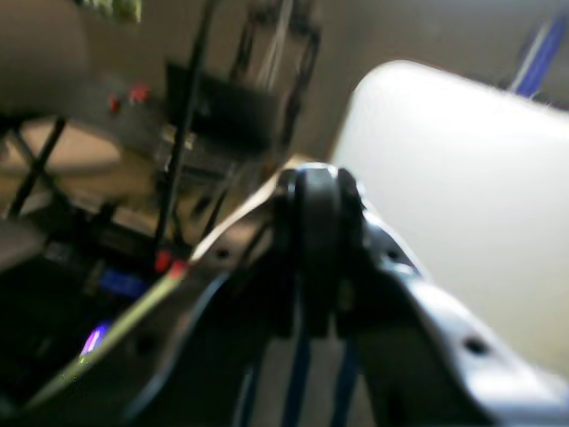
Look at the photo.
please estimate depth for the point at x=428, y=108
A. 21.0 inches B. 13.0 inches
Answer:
A
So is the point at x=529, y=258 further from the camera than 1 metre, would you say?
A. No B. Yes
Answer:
A
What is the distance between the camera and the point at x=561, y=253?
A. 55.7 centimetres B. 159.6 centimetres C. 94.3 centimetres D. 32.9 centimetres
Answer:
A
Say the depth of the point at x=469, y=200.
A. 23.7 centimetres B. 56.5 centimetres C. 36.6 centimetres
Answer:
B
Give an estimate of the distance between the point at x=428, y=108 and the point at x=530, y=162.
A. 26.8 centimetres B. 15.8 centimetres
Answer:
B
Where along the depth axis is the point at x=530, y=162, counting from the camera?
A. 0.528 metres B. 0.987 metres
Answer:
A
